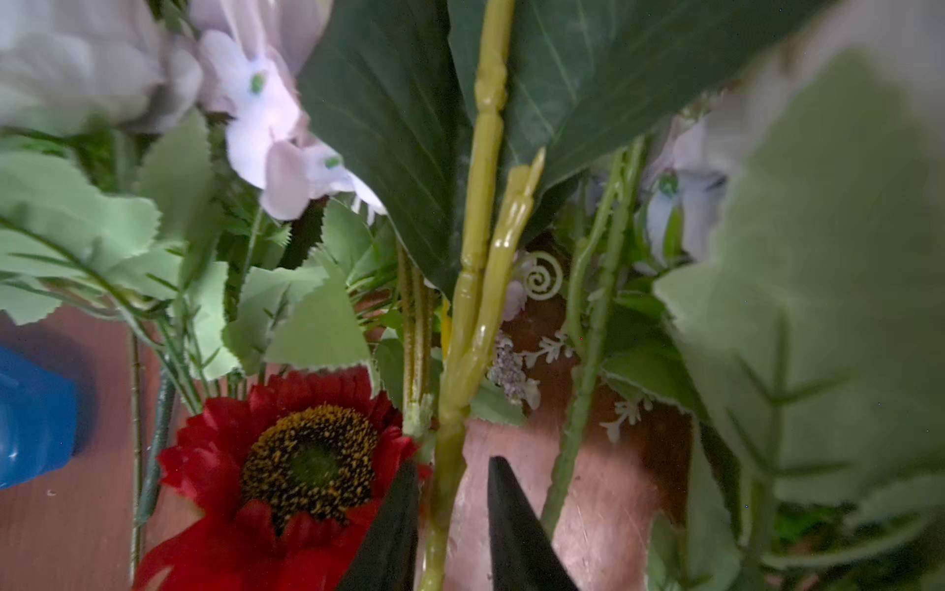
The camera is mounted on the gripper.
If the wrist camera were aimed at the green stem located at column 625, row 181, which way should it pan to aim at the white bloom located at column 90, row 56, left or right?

left

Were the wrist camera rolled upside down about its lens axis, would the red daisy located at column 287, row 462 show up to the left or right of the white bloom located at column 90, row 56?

left

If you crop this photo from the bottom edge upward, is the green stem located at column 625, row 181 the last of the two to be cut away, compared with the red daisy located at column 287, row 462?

yes

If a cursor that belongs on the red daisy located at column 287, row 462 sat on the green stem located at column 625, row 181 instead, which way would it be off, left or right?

right

